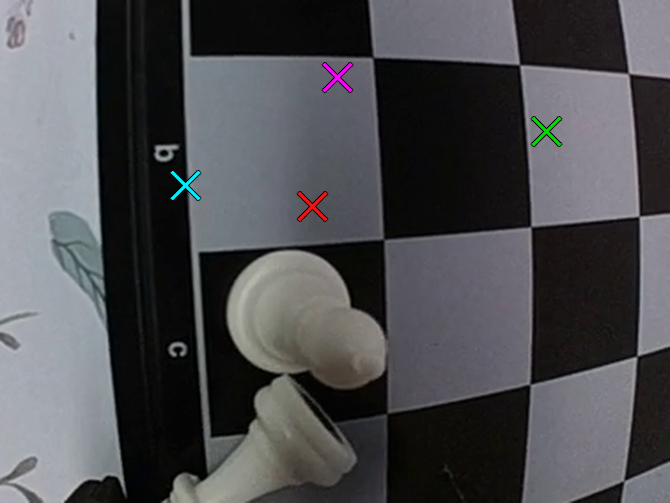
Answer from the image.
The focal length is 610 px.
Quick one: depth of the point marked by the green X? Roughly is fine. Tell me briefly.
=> Around 113 mm.
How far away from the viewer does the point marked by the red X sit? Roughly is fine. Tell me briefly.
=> Estimated at 99 mm.
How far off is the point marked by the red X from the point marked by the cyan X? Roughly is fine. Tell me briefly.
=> Best guess: 21 mm.
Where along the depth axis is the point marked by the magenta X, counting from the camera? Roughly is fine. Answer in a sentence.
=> That's 99 mm.
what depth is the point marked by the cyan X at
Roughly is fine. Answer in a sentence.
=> It's roughly 92 mm from the lens.
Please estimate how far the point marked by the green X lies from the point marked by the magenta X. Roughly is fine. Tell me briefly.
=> Just about 44 mm.
